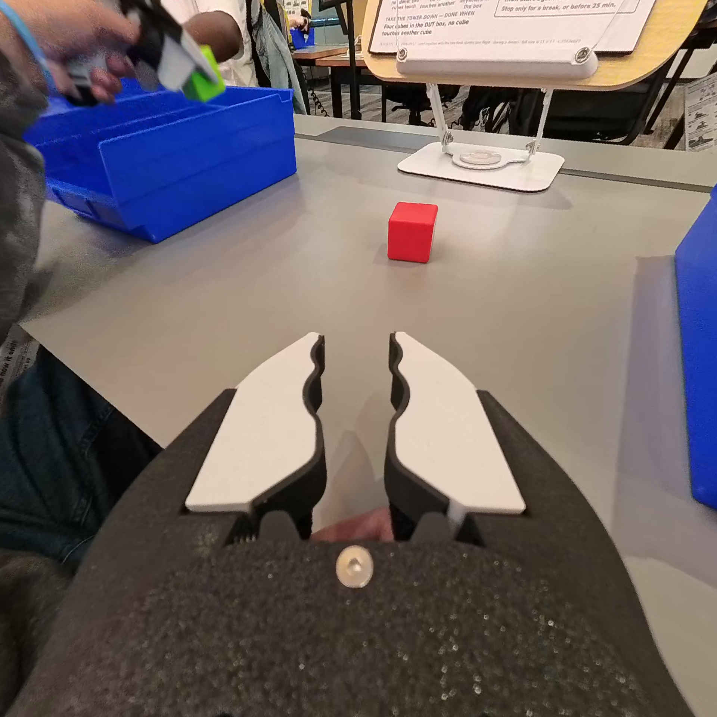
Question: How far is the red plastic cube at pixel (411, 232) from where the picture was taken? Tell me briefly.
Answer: The distance between the lens and the red plastic cube at pixel (411, 232) is 0.281 meters.

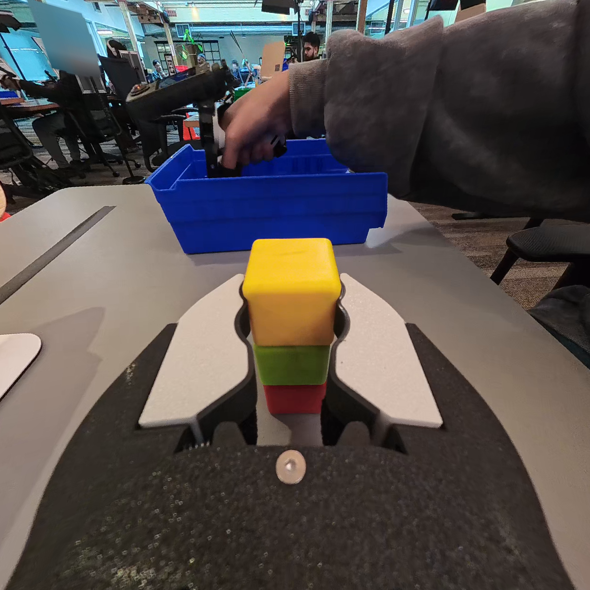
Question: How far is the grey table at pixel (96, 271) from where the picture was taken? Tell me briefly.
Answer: The distance between the lens and the grey table at pixel (96, 271) is 0.328 meters.

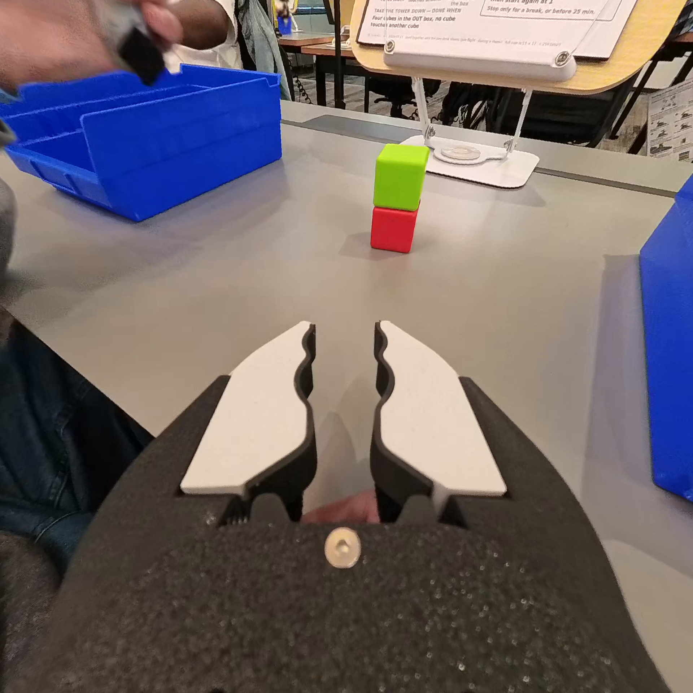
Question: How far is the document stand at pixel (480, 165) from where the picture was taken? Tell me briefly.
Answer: The distance between the lens and the document stand at pixel (480, 165) is 0.457 meters.

